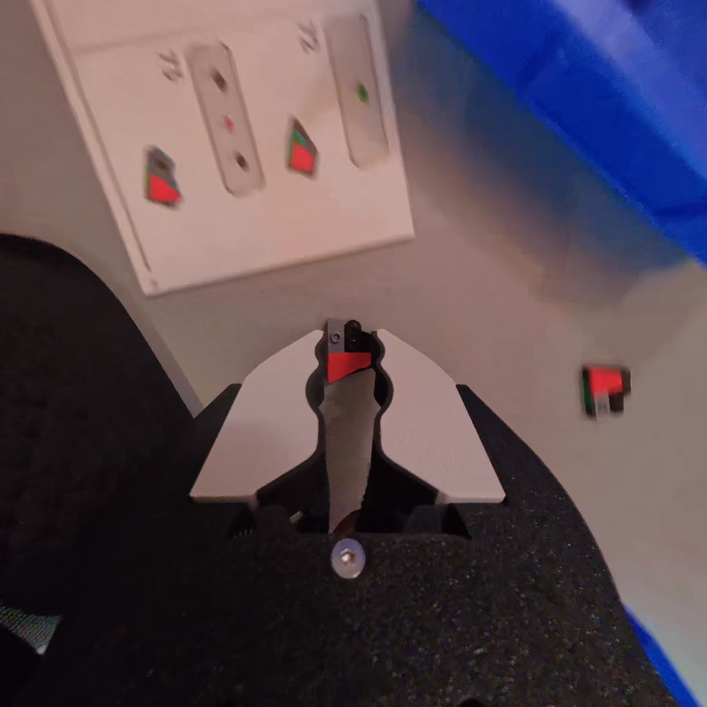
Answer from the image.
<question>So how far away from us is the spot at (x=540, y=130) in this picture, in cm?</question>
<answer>13.5</answer>
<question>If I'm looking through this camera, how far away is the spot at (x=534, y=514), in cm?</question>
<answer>6.0</answer>
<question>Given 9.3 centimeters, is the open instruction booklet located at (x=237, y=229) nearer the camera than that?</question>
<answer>No</answer>
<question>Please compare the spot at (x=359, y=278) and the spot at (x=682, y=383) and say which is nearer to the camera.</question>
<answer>spot at (x=359, y=278)</answer>
